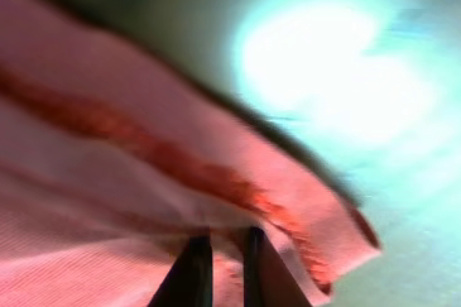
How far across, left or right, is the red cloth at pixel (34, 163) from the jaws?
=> 3.6 cm to the left
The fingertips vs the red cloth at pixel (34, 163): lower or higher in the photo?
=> lower
